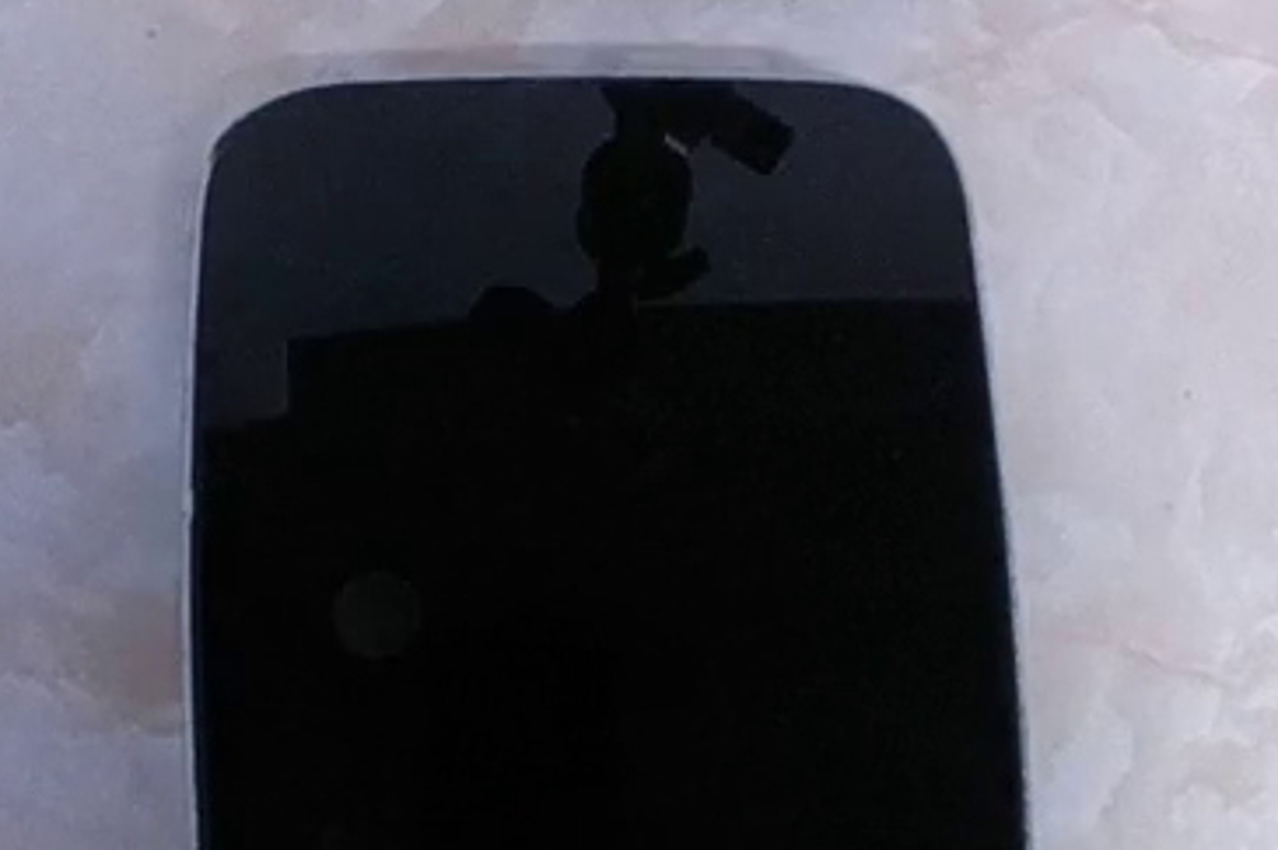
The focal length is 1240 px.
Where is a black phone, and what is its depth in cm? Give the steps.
Location: (603, 750)
Endpoints: (193, 750), (1018, 713)
Size in the image = sqrt((1018 - 193)^2 + (750 - 713)^2) = 826 px
Actual size ≈ 7.0 cm
Depth = focal length * actual size / size in the image = 1240 * 7.0 / 826 = 10.5 cm
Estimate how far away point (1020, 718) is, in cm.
10.4
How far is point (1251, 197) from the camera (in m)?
0.128
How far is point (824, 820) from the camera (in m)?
0.101
